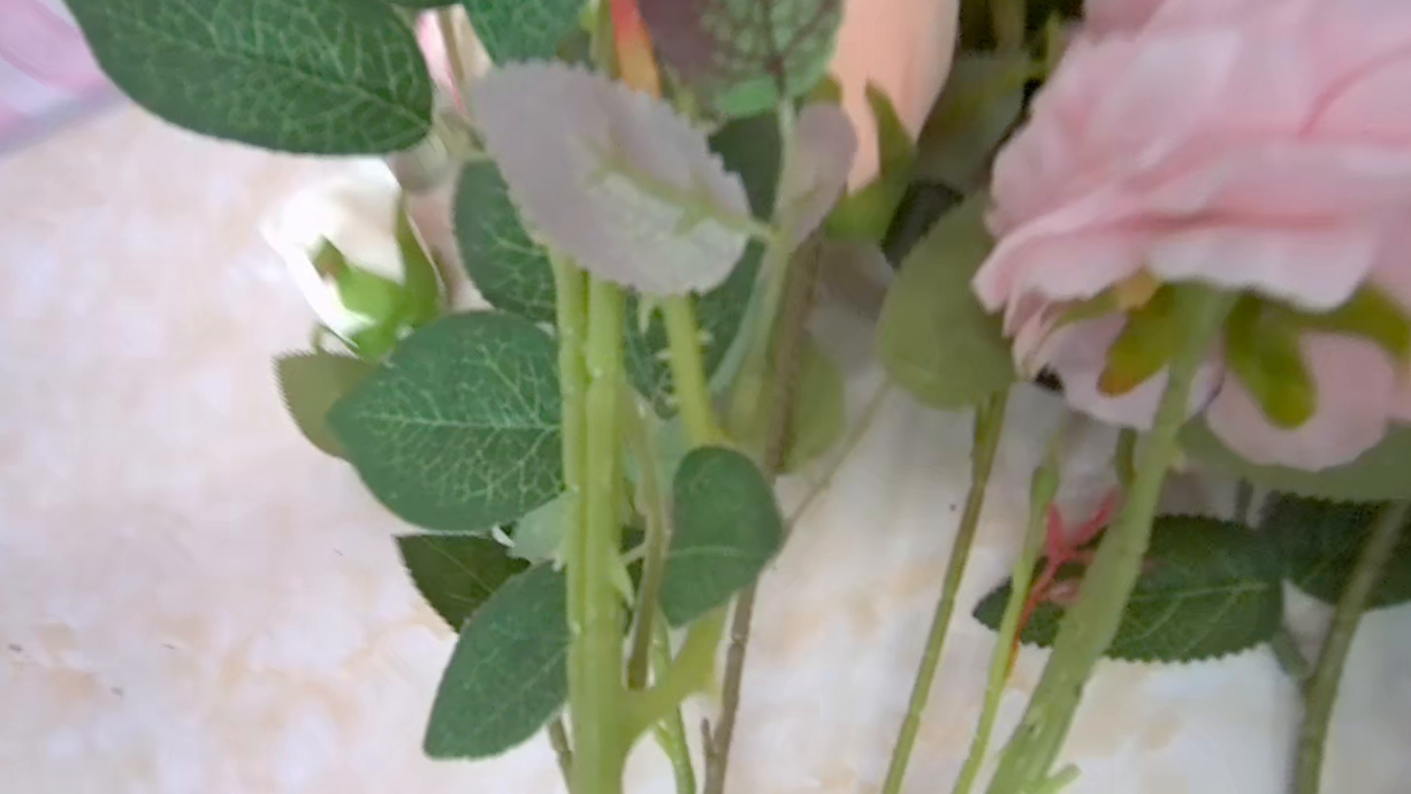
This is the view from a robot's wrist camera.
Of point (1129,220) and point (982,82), point (1129,220) is higher.
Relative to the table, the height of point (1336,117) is 9.5 centimeters.
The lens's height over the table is 21.3 centimeters.
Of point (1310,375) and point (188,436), point (1310,375) is higher.
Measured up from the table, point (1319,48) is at 9.8 centimeters.
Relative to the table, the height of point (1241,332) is 5.9 centimeters.
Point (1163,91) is 9.8 centimeters above the table.
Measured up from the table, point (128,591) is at 0.0 centimeters.
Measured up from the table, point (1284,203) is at 9.0 centimeters.
